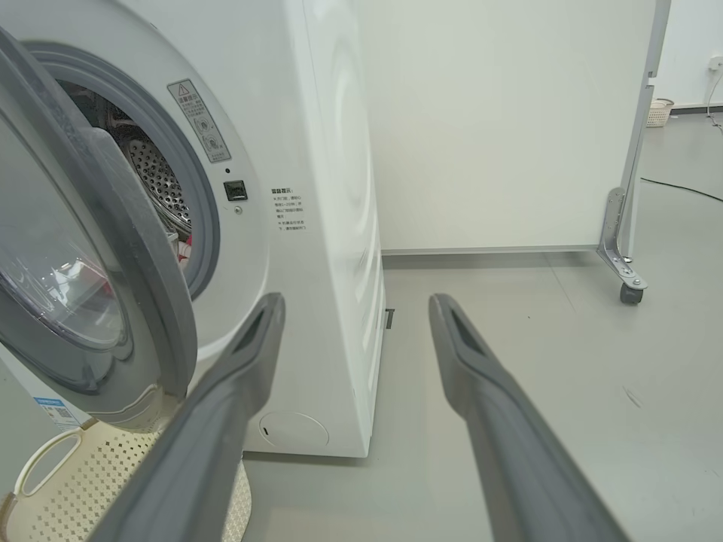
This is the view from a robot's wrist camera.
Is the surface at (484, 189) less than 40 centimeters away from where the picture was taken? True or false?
False.
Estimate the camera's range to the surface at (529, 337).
Maybe 74.0 centimeters.
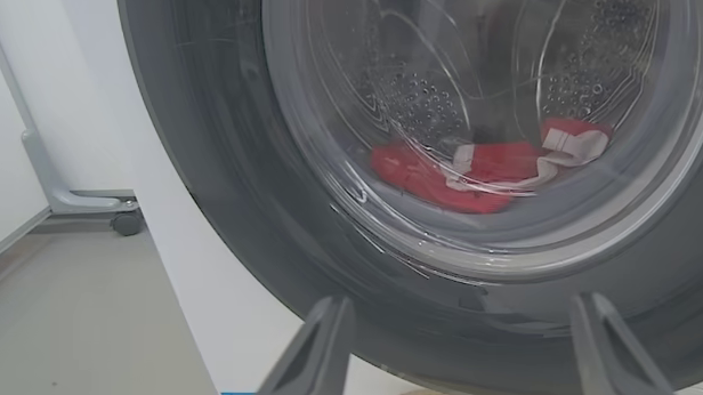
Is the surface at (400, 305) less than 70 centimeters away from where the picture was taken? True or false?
True.
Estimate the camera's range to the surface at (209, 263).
Maybe 48.7 centimeters.
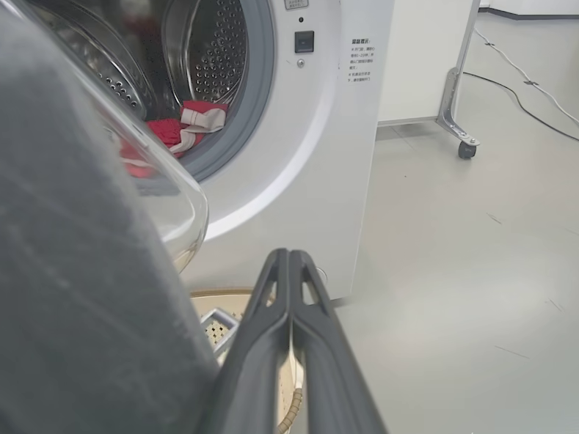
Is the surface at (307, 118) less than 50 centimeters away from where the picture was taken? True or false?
True.
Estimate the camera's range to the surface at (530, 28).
Maybe 218.5 centimeters.
